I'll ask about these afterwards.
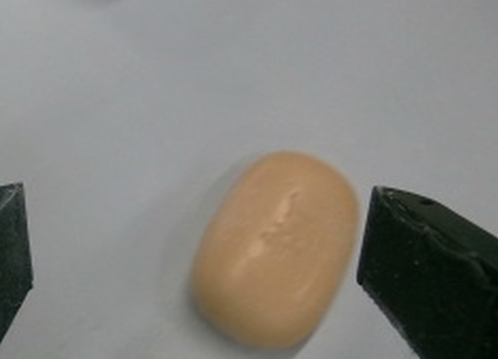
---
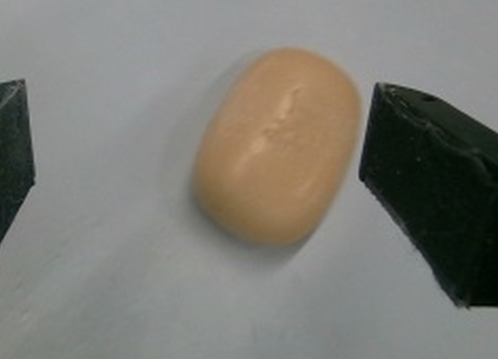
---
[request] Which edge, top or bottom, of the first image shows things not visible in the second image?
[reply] top
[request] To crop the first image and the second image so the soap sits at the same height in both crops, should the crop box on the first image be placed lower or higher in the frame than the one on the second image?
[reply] lower
